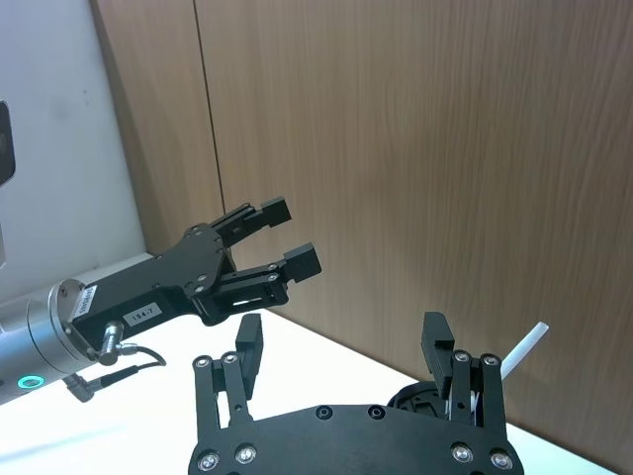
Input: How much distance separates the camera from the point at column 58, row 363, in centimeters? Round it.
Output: Approx. 23 cm.
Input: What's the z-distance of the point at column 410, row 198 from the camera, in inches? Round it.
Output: Approx. 17 in.
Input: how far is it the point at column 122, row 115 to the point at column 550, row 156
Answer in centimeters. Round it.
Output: Approx. 83 cm.
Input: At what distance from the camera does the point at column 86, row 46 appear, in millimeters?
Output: Approx. 777 mm.
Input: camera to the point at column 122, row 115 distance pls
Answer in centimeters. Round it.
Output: Approx. 84 cm.
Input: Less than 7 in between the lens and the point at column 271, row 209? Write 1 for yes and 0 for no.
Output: 0
